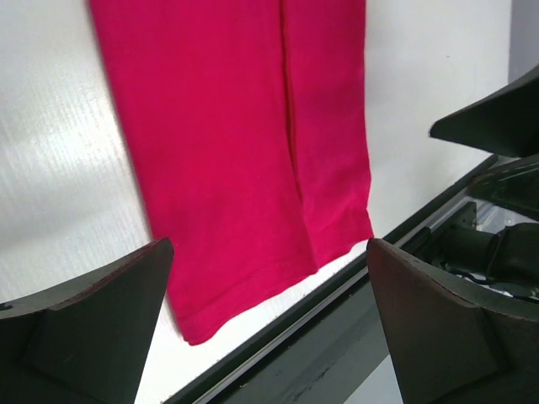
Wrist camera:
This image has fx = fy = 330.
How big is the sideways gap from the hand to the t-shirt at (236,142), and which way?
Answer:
2.4 cm to the left.
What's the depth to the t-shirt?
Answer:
Approx. 24.3 cm.
